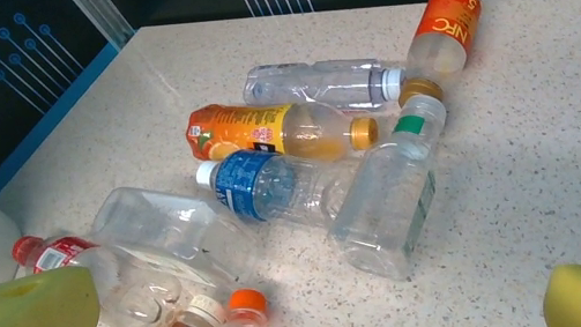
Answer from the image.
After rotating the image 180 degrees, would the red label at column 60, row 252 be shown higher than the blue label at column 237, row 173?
yes
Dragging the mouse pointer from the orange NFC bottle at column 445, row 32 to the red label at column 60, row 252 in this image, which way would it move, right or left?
left
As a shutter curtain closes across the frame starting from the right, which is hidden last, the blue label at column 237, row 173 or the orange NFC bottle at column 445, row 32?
the blue label
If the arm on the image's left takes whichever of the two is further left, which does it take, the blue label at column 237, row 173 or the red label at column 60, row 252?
the red label
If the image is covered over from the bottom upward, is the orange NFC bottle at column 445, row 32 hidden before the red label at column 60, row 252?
no
